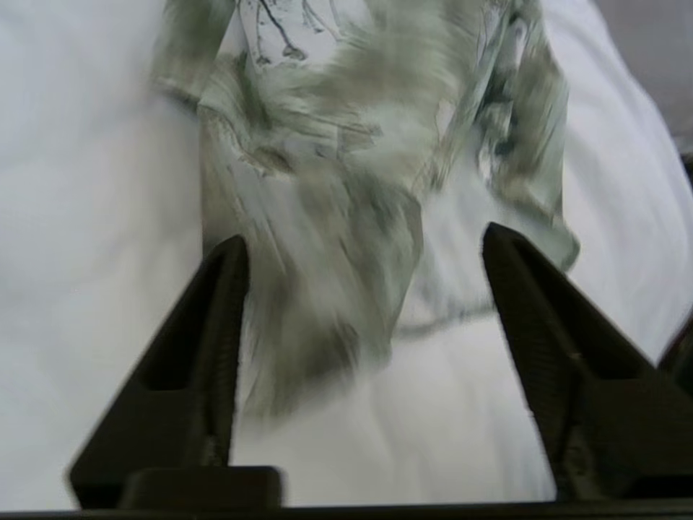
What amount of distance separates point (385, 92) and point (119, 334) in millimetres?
186

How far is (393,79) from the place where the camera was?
0.696 ft

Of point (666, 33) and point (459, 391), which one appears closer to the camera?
point (459, 391)

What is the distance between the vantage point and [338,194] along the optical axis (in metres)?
0.205

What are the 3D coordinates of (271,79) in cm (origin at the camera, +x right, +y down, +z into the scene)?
(-3.4, -8.0, 20.6)

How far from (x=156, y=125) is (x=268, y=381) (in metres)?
0.164

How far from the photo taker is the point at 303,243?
212mm

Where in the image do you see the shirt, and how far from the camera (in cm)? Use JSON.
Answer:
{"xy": [323, 145], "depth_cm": 20.3}

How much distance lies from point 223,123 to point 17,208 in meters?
0.127

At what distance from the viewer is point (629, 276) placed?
42.1 centimetres

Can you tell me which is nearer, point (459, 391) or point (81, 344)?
point (81, 344)

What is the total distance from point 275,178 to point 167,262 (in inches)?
4.04

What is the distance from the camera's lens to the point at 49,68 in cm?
25.3

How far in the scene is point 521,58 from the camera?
319 mm

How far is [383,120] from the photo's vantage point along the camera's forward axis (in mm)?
207

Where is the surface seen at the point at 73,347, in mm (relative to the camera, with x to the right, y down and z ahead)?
(-144, 46, 237)

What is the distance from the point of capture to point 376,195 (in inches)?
8.05

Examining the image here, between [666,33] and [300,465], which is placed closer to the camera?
[300,465]
